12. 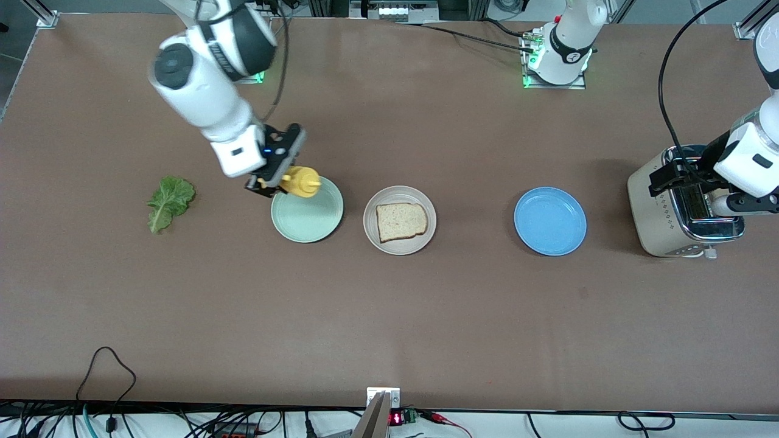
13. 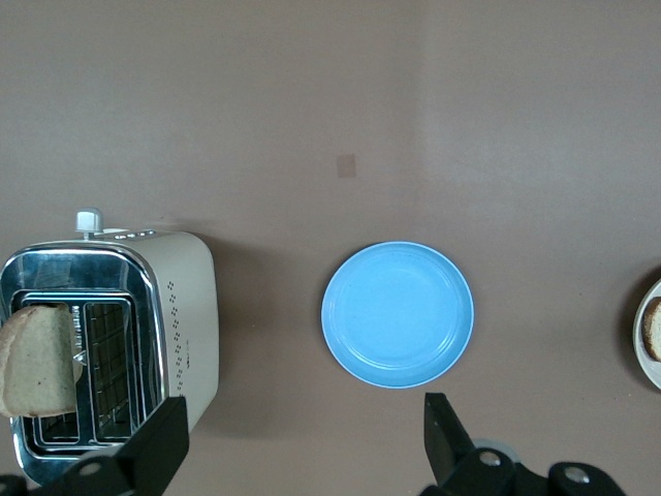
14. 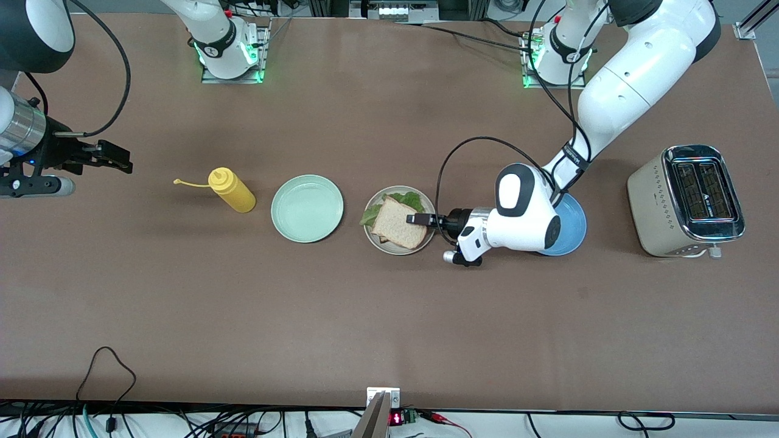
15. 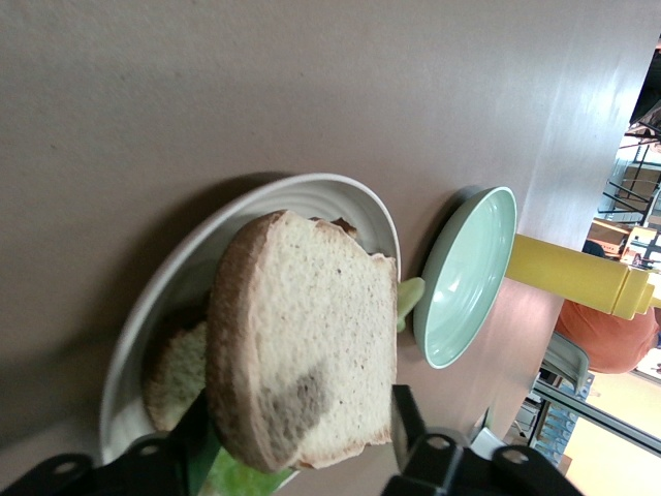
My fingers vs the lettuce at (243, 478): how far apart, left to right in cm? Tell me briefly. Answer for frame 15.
That's 3.5cm left.
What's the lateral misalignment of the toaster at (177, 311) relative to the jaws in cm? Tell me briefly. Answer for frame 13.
Roughly 15.0cm left.
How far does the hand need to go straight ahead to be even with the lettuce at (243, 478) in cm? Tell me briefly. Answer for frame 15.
The lettuce at (243, 478) is 3.1cm ahead.
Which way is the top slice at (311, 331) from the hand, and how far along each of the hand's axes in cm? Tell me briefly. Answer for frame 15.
It needs 0.2cm right, 3.2cm up and 0.6cm back.
